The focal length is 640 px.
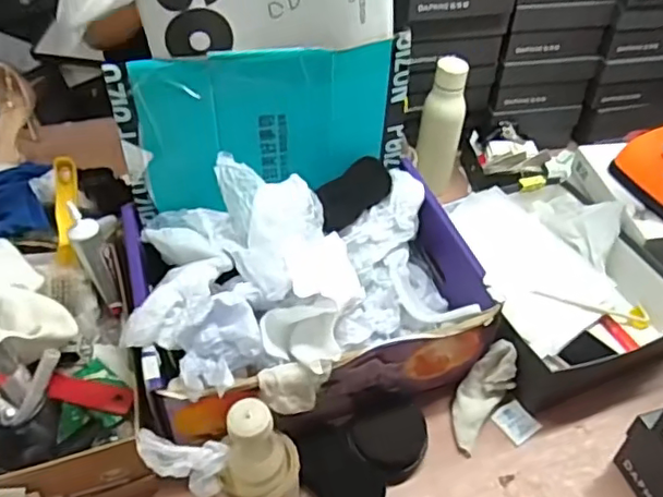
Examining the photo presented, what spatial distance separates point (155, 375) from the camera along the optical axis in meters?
0.653

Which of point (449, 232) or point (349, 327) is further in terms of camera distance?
point (449, 232)

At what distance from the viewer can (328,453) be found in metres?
0.732

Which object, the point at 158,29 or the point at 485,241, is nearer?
the point at 158,29

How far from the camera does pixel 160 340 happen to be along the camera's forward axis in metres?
0.677

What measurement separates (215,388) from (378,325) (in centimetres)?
21.5

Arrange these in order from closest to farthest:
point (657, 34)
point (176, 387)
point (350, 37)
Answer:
point (176, 387), point (350, 37), point (657, 34)

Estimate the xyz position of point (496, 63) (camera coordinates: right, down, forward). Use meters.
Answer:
(0.270, -0.302, 1.030)

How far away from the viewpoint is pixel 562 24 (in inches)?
39.33

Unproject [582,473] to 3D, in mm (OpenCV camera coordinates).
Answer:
(296, 265, 736)

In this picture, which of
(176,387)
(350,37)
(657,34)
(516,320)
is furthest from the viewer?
(657,34)

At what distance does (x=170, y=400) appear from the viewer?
25.24 inches

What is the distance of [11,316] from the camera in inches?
29.23

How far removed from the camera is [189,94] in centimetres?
74.3

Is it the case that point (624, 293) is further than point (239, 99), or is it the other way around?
point (624, 293)

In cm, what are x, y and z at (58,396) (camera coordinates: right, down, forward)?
(-30.7, 16.6, 73.7)

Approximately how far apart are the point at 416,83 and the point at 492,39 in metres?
0.145

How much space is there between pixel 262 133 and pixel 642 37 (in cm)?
66.8

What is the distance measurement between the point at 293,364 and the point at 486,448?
0.274 m

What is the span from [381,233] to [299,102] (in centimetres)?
19.4

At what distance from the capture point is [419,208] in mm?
856

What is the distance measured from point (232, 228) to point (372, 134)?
21.9 cm

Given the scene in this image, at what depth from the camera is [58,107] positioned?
2088mm
